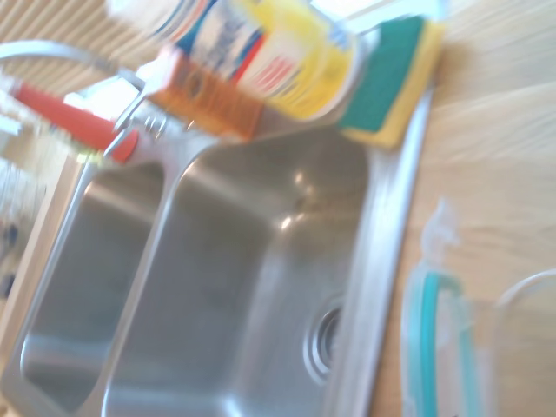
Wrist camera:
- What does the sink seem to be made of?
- Stainless steel
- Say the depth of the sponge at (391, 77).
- about 42 centimeters
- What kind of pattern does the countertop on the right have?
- Light wood grain
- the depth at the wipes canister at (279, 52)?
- about 45 centimeters
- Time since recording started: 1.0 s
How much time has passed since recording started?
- 1.0 s has passed since recording started.
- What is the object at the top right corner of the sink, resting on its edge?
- It is a green and yellow sponge.
